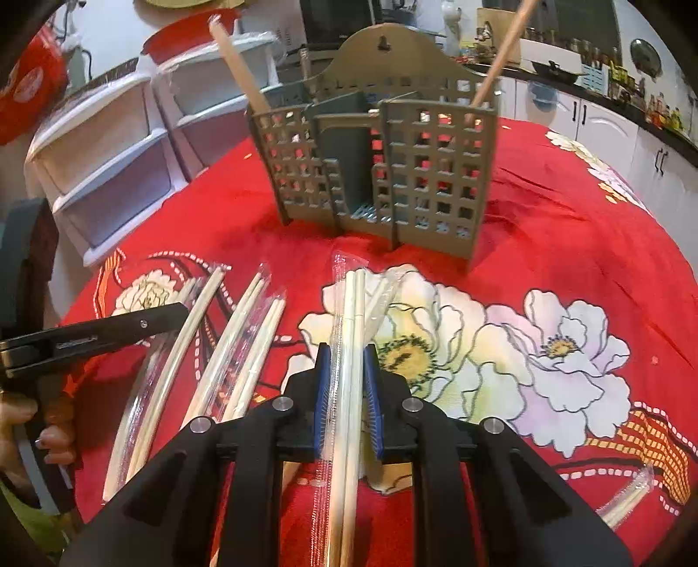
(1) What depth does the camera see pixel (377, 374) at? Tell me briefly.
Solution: About 99 millimeters from the camera.
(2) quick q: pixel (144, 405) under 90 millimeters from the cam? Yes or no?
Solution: No.
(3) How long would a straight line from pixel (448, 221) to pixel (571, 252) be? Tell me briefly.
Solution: About 111 millimeters, straight-line.
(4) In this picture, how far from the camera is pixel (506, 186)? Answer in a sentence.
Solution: Its depth is about 221 millimeters.
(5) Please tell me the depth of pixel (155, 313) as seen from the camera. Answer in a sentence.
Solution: It's 152 millimeters away.
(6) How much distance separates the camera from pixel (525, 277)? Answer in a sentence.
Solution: The camera is 154 millimeters from pixel (525, 277).
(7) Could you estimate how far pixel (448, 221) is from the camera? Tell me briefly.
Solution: About 159 millimeters from the camera.
